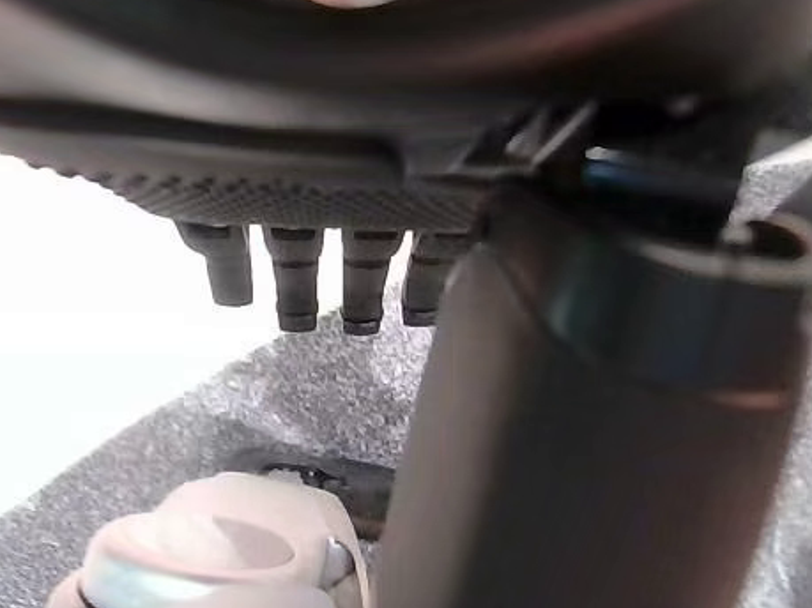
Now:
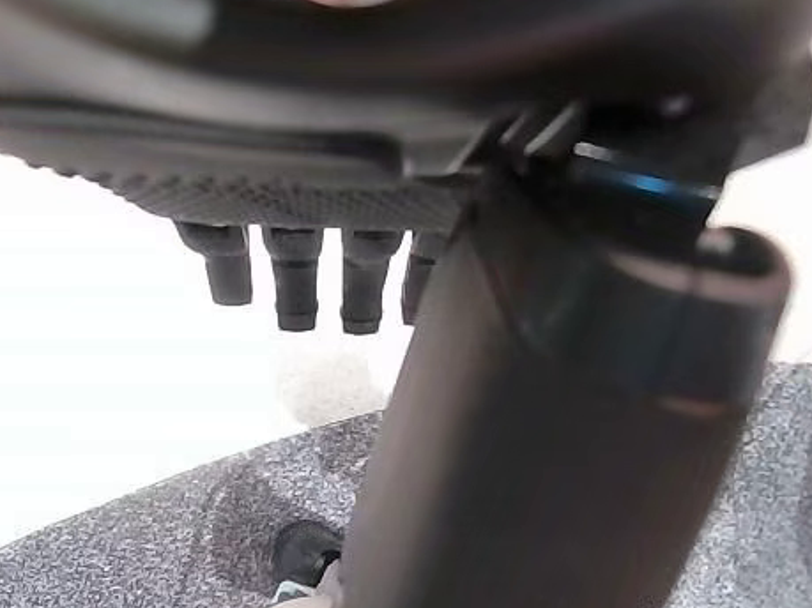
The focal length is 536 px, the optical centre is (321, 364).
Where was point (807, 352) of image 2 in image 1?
hidden
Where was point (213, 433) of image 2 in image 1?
[127, 396]
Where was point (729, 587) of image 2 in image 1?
hidden
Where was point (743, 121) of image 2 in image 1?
on the gripper
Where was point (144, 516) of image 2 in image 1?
[81, 488]
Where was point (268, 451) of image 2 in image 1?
[183, 398]
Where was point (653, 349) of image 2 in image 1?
on the gripper
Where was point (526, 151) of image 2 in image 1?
on the gripper
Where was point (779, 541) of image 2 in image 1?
hidden
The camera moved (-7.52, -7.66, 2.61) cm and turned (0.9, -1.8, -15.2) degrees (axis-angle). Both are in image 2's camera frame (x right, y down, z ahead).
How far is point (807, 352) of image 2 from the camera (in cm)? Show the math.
Same point in image 1: hidden, so can't triangulate
Depth ≈ 55.3 cm
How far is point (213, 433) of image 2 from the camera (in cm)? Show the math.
Same point in image 1: (127, 396)
Lens distortion: small
Without the rotation = (127, 396) rotated by (-0.9, 1.8, 15.2) degrees = (143, 355)
Shift in y = 355 - 433 = -78 px
Pixels from centre = 355 - 364 = -9 px
Depth = (focal length * move down - pixels from centre * move ahead) / shift = (536 * (-7.66) - (-9) * 2.61) / (-78) = (-4105.76 - (-23.49)) / (-78) = -4082.27 / (-78) = 52.3 cm
